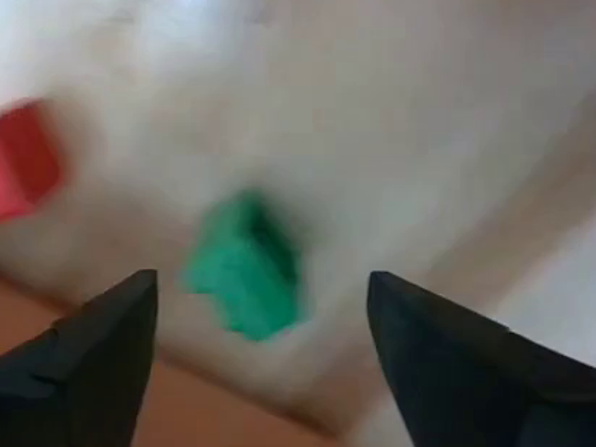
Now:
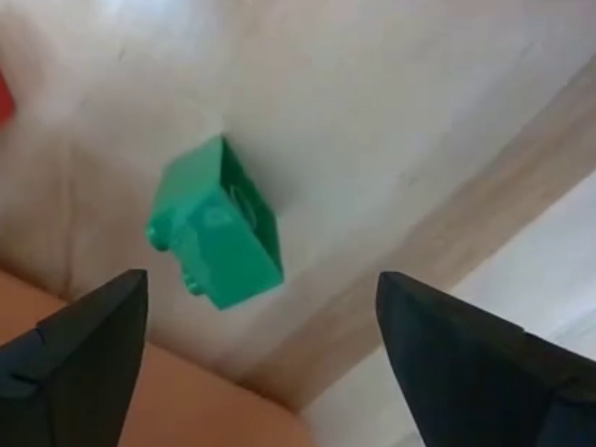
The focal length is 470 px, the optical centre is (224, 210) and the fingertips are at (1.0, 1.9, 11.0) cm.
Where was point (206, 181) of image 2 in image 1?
[234, 230]
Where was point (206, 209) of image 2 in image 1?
[237, 251]
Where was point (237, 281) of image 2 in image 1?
[268, 315]
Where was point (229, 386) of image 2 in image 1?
[270, 417]
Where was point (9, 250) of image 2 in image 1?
[72, 295]
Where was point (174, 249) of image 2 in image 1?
[213, 290]
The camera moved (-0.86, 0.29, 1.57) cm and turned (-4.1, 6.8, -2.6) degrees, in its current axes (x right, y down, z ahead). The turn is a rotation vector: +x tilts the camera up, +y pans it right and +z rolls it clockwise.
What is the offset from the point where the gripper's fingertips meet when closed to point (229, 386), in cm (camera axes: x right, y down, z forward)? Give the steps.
In image 1: (270, 417)
Lens distortion: small
With the camera's turn undone = (270, 417) rotated by (4.1, -6.8, 2.6) degrees = (205, 378)
Shift in x = 205 − 229 = -24 px
Pixels from centre = 205 − 224 = -19 px
Depth = (focal length × move right − pixels from centre × move ahead) ÷ shift = (470 × (-0.86) − (-19) × 1.57) ÷ (-24) = (-404.2 − (-29.83)) ÷ (-24) = -374.37 ÷ (-24) = 15.6 cm
Right of the camera = (x − centre x) × depth ÷ focal length = (229 − 224) × 15.6 ÷ 470 = 0.2 cm
Down from the camera = (y − centre y) × depth ÷ focal length = (386 − 210) × 15.6 ÷ 470 = 5.8 cm
From the fingertips = (right, down, depth) − fingertips = (0.2, 5.8, 15.6) − (1.0, 1.9, 11.0) = (-0.8, 3.9, 4.6) cm
Between the fingers? no
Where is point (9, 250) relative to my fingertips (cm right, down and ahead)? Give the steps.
In image 1: (72, 295)
Lens distortion: small
With the camera's turn undone = (72, 295) rotated by (4.1, -6.8, 2.6) degrees = (6, 255)
Shift in y = 255 − 250 = 5 px, too small to triangulate
Depth by eye ≈ 14.9 cm
Right of the camera = (x − centre x) × depth ÷ focal length = (9 − 224) × 14.9 ÷ 470 = -6.8 cm
Down from the camera = (y − centre y) × depth ÷ focal length = (250 − 210) × 14.9 ÷ 470 = 1.3 cm
From the fingertips = (right, down, depth) − fingertips = (-6.8, 1.3, 14.9) − (1.0, 1.9, 11.0) = (-7.8, -0.6, 3.9) cm
Between the fingers? no
